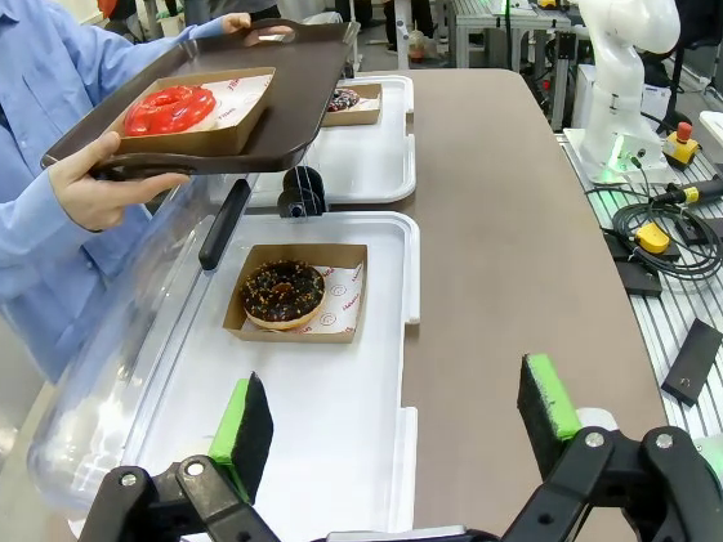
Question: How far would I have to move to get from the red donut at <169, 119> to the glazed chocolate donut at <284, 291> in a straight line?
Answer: Roughly 9 in in a straight line.

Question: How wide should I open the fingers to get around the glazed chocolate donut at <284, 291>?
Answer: Somewhere near 4 in.

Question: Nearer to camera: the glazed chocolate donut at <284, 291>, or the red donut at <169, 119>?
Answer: It looks like the red donut is nearer.

